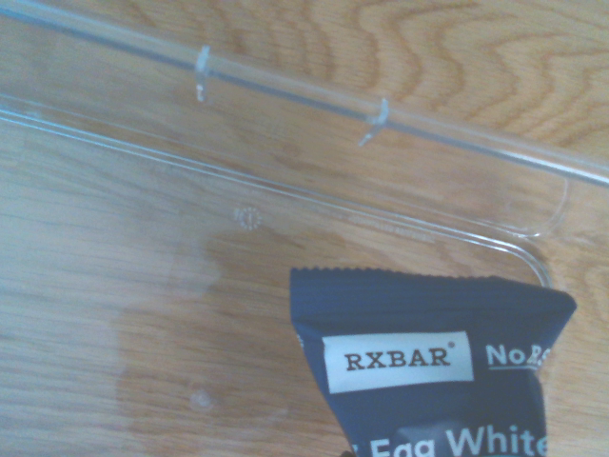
Input: How far away from the viewer does the spot at pixel [366, 122] sit? No need to be exact.
Output: 20 cm
Input: How far away from the viewer does the spot at pixel [349, 236] sit? No need to be exact.
Output: 20 cm
Input: How far away from the viewer does the spot at pixel [43, 31] sit? No need to be exact.
Output: 18 cm
Input: How far away from the viewer does the spot at pixel [436, 79] sit? No need to be exact.
Output: 20 cm
Input: How far away from the viewer does the spot at pixel [155, 234] sit? No need to be exact.
Output: 19 cm
